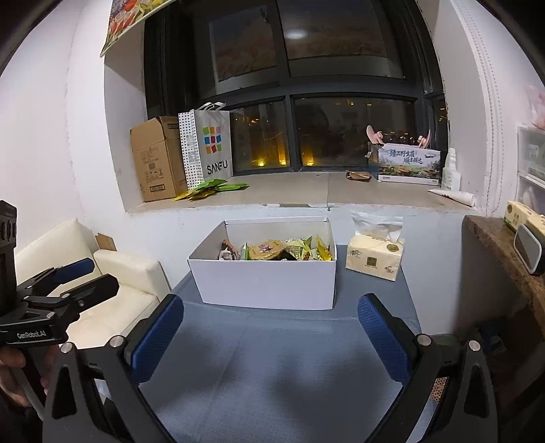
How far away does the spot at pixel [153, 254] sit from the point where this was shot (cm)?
88.4
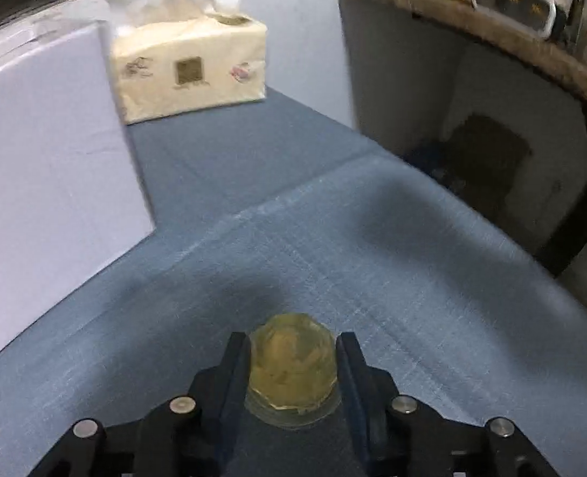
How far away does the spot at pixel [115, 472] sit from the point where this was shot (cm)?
5.8
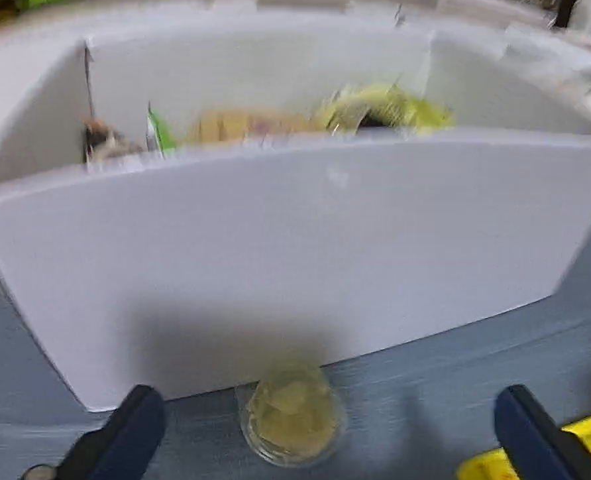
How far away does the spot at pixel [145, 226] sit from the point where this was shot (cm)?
10.7
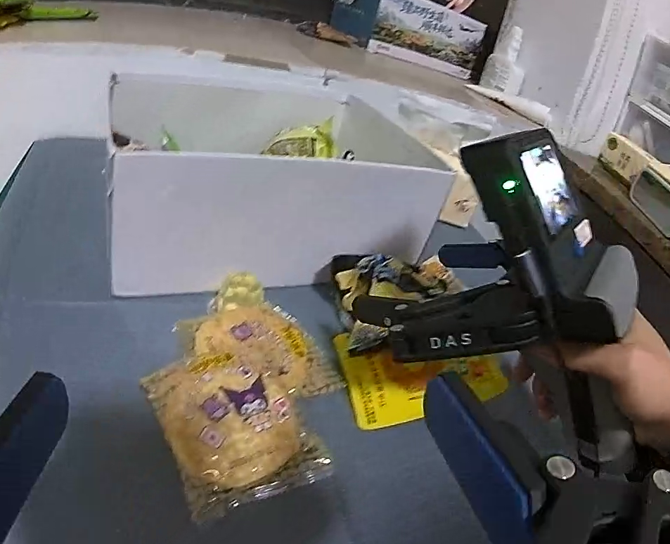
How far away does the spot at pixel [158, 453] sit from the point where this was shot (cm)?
21.1
